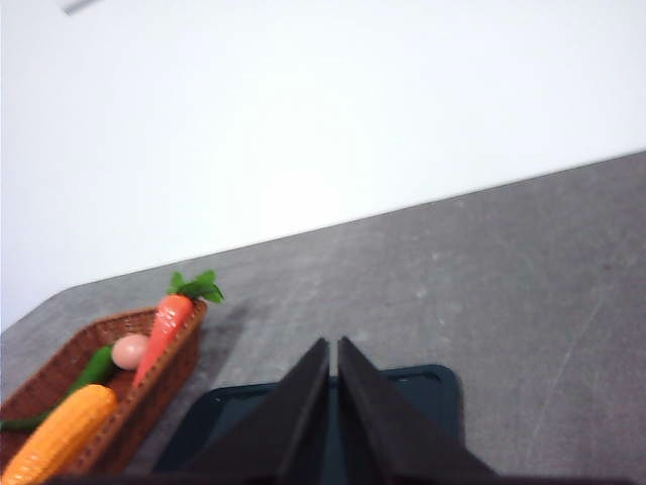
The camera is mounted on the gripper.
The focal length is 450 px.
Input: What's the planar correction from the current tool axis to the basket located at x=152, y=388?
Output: left: 17.7 cm, down: 22.8 cm
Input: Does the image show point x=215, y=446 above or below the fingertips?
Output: below
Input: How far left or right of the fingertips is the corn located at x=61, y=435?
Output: left: 25.2 cm
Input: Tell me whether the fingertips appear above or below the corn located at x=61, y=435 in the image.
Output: above
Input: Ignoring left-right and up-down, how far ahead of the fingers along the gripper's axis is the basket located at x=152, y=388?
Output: 26.6 cm
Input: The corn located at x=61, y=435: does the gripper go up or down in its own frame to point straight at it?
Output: down
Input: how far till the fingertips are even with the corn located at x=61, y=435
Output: 22.6 cm
